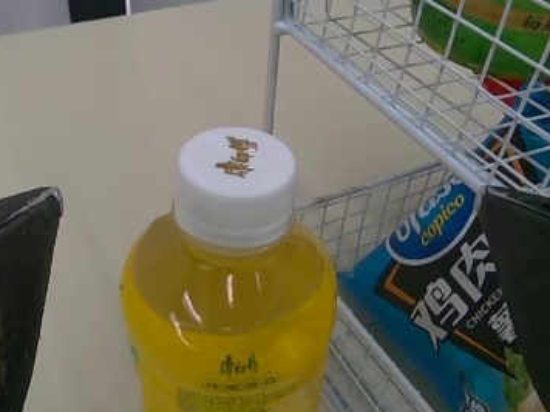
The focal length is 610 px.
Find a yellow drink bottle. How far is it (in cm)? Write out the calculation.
Position in the image: (226, 349)
Edge pixels: (125, 322), (334, 322)
Size in pixels = 334 - 125 = 209 px
Actual size ~ 5.8 cm
Depth = focal length * actual size / size in pixels = 610 * 5.8 / 209 = 16.9 cm
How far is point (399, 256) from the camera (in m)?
0.26
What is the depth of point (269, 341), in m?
0.16
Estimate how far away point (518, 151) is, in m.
0.24
